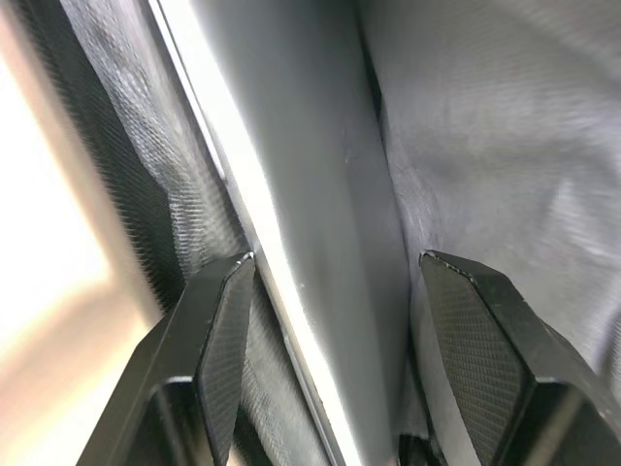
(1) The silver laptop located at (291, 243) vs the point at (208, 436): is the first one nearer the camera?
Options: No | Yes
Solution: No
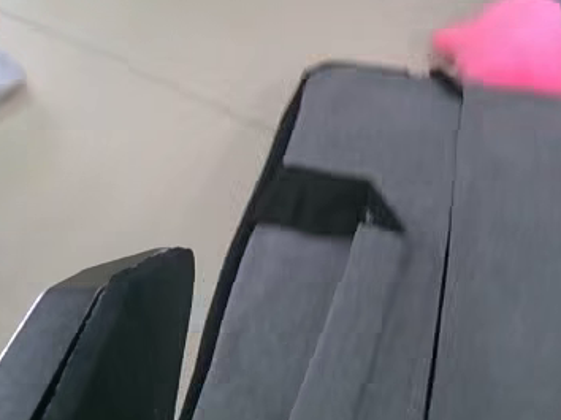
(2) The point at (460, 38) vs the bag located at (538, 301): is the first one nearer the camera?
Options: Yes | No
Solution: No
